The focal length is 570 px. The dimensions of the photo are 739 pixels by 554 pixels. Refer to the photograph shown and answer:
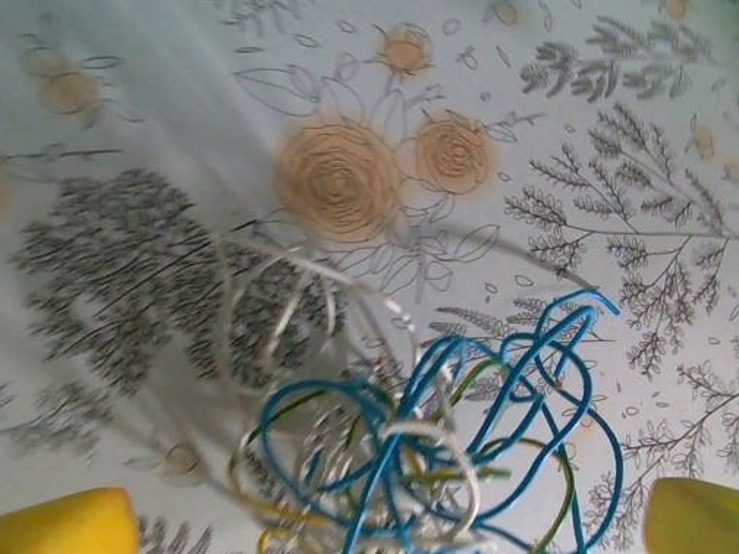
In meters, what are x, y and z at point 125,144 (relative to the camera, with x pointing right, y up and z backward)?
(-0.067, 0.036, -0.158)

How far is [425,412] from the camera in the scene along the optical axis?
0.169m

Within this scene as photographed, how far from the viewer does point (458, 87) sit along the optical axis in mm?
200

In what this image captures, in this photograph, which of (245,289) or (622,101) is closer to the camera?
(245,289)

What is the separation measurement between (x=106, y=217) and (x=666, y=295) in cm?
19.2

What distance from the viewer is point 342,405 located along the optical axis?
16.2 centimetres

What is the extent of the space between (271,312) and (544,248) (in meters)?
0.097

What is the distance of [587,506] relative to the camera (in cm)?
18.1

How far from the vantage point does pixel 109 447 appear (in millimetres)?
141

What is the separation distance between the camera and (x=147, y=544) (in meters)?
0.139

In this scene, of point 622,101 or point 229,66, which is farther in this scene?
point 622,101

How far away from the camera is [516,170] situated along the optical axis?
201 mm

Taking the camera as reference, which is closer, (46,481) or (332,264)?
(46,481)

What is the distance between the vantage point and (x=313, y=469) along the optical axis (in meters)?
0.154

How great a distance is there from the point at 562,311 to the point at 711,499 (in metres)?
0.118

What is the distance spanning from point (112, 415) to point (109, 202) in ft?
0.183

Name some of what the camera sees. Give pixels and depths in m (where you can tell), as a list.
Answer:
- flowered tablecloth [125,128]: 0.159 m
- cables [411,472]

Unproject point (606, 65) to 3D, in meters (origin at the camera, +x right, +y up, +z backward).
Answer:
(0.093, 0.083, -0.226)
